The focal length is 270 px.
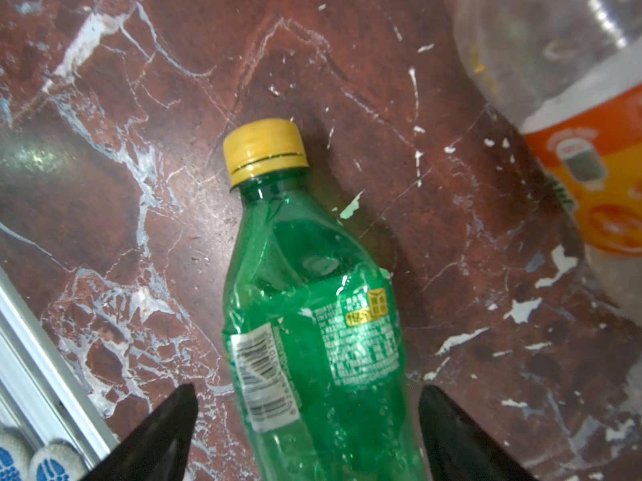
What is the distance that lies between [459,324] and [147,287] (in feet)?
0.50

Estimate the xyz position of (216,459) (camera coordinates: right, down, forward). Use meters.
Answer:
(-0.058, 0.113, 0.145)

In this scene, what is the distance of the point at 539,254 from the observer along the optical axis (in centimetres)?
11.7

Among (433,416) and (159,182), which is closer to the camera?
(433,416)

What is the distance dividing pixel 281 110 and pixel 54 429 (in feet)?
0.71

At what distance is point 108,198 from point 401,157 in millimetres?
140

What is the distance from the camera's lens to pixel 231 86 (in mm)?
117

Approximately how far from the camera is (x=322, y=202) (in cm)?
12.1

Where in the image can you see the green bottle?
(316, 317)

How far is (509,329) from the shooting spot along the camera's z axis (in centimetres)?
12.2

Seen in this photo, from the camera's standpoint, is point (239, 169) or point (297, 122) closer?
point (239, 169)

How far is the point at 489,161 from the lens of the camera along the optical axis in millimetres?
113

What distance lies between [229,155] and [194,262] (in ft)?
0.20

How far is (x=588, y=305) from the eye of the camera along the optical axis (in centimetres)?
11.8

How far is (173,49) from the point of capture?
117 millimetres

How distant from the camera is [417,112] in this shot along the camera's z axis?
113 millimetres

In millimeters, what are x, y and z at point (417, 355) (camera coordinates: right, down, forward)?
(44, 49, 127)

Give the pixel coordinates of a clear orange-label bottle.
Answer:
(612, 166)

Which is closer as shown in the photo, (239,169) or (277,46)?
(239,169)
